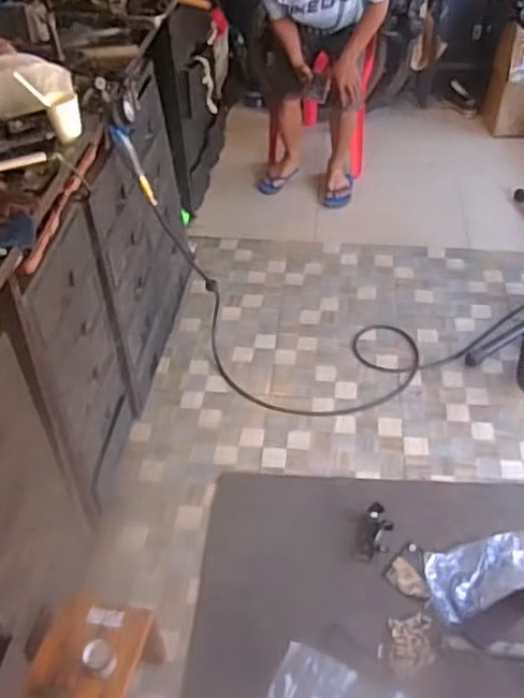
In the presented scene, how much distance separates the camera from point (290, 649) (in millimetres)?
1614

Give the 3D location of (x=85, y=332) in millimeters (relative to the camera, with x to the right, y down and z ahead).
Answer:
(-423, -42, 1717)

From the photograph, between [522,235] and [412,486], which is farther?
[522,235]

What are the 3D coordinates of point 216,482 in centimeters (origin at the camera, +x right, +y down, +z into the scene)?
(-12.5, 37.3, 198.7)

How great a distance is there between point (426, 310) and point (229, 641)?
128.6 cm

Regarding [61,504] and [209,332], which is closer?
[61,504]

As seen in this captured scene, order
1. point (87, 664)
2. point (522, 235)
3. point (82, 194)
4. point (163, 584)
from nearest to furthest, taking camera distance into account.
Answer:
point (87, 664), point (82, 194), point (163, 584), point (522, 235)

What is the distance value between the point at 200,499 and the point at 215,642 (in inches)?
15.03

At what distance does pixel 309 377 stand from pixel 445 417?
449 millimetres

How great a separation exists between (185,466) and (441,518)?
757mm

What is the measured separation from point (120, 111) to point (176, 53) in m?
0.899

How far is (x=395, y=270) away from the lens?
2.604 metres

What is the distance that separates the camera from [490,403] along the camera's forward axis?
213.6 cm

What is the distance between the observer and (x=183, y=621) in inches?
67.39

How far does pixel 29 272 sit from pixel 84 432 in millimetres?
493

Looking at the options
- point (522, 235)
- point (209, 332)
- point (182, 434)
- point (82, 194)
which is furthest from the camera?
point (522, 235)

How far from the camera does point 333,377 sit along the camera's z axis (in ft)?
7.426

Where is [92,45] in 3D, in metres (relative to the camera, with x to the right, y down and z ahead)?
(-0.449, -0.809, 1.866)

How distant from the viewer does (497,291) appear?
2.492 meters

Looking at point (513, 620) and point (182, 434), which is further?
point (182, 434)

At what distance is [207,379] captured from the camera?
7.521ft

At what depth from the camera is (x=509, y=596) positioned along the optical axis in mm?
1630

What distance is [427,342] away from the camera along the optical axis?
7.710ft
